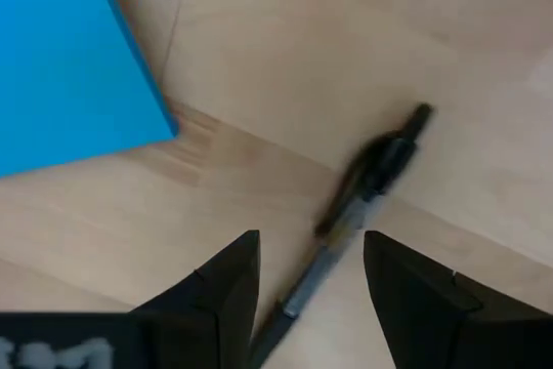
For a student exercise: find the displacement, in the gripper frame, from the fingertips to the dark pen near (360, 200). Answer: 1.6cm right; 1.4cm up; 0.3cm forward.
